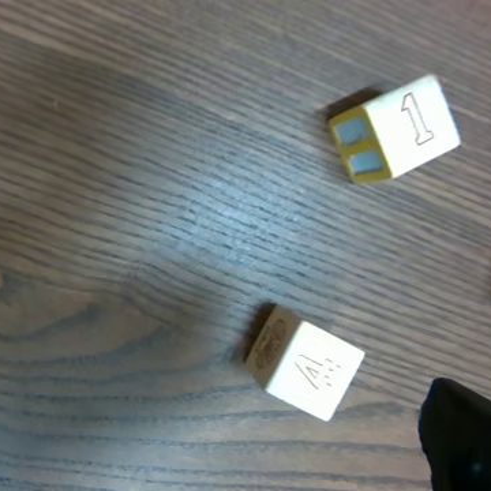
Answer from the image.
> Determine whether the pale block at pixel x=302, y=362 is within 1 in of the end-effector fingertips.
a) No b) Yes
a) No
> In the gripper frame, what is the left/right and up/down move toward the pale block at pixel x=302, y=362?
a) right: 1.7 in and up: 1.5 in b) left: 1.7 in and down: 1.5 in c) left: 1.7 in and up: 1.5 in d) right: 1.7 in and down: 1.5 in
d) right: 1.7 in and down: 1.5 in
